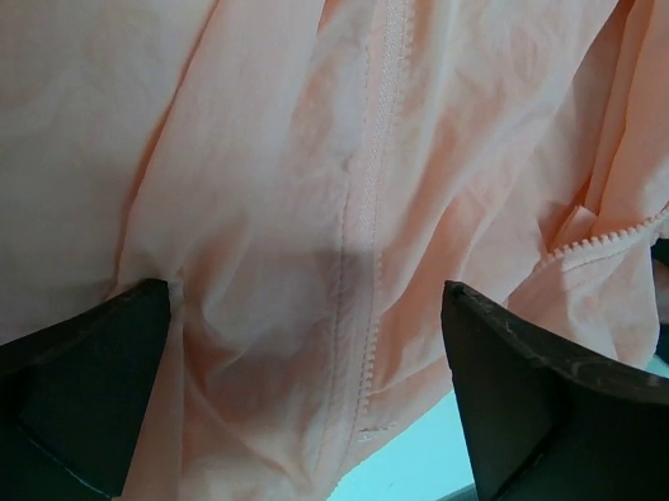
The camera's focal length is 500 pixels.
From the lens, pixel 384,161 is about 15.6 cm away.
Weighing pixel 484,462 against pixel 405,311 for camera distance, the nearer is pixel 484,462.
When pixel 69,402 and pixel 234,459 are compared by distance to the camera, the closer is pixel 69,402.
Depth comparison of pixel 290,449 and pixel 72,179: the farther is pixel 290,449.
